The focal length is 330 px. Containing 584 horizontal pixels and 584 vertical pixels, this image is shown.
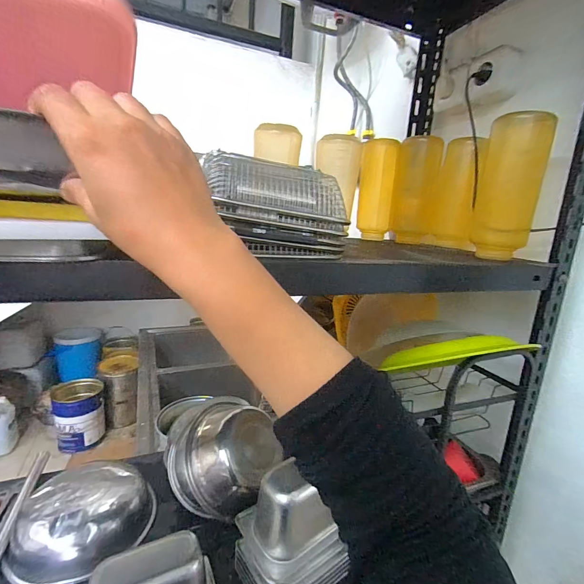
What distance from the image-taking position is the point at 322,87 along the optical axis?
135.2 cm

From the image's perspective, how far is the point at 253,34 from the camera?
138.2 centimetres

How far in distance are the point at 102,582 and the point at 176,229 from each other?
1.577ft

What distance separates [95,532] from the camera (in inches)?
20.52

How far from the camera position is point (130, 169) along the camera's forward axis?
17.4 cm

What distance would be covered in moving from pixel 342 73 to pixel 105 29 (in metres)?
1.028

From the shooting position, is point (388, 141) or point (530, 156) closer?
point (530, 156)

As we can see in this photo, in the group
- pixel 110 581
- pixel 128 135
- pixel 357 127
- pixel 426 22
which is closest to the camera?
pixel 128 135

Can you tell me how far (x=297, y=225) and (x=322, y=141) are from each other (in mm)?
418

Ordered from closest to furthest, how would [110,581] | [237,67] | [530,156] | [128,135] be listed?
[128,135]
[110,581]
[530,156]
[237,67]

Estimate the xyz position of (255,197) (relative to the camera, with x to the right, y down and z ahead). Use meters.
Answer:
(-0.044, -0.113, 0.395)

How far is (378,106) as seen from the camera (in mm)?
1053

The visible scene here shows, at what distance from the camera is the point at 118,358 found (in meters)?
2.571

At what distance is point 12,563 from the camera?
512 mm

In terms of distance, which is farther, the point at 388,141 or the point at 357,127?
the point at 357,127

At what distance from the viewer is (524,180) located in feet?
1.690

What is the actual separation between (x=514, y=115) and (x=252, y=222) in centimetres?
45.8

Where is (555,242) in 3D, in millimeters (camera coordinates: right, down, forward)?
(425, -80, 536)

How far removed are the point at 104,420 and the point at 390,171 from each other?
8.745 ft

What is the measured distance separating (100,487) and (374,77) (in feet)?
4.135

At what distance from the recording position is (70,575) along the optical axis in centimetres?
53.4

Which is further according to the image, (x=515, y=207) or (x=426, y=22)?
(x=426, y=22)

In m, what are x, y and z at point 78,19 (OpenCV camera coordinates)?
(-0.155, -0.197, 0.239)
